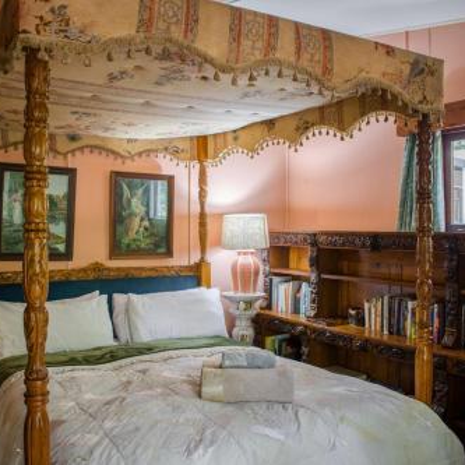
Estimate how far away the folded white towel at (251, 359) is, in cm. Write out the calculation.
Opposite edges: (220, 358), (276, 358)
Actual span ~ 27.8 cm
Span in the image = 276 - 220 = 56 px
Focal length ~ 540 px
Depth = focal length * actual span / span in the image = 540 * 27.8 / 56 = 268.1 cm
